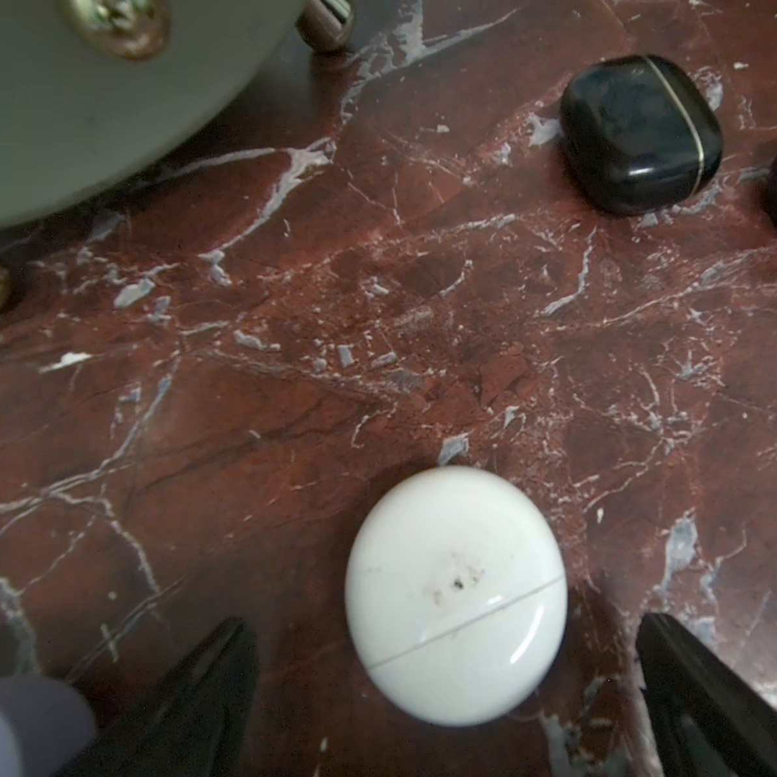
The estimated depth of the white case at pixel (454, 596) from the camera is 9 centimeters.
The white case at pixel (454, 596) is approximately 5 centimeters in width.
